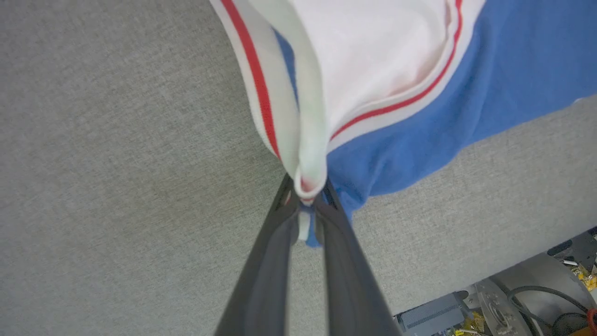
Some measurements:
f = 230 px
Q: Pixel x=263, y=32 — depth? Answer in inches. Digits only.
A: 4.2
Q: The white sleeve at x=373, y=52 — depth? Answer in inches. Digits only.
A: 4.2
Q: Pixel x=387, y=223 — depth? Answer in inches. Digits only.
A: 5.9
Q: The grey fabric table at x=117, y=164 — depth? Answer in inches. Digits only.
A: 5.2
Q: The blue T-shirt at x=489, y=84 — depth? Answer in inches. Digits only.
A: 4.7
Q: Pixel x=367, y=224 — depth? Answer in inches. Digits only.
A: 5.9
